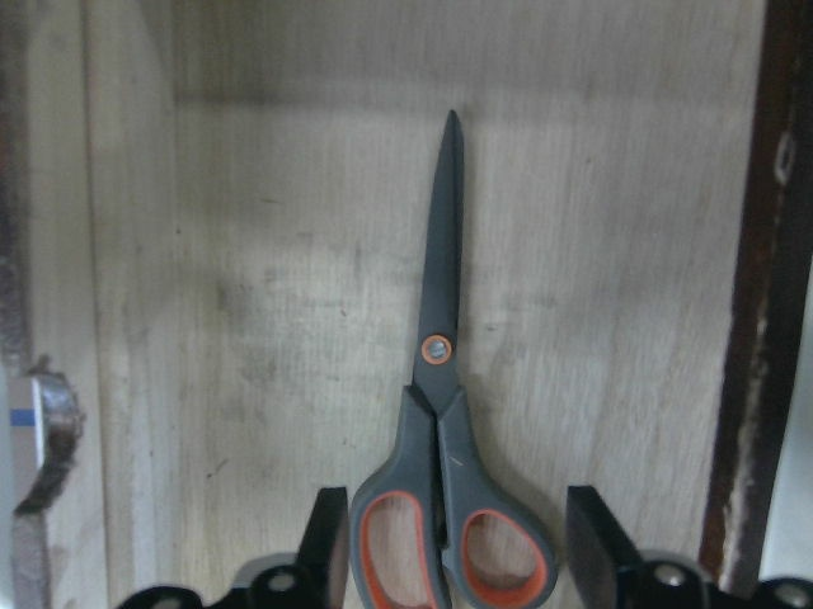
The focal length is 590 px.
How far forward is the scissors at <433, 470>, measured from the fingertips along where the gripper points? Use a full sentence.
Depth-wise, along the approach, the scissors at <433, 470> lies in front of the fingers by 0.056 m.

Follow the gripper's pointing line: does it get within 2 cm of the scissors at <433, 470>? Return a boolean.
true

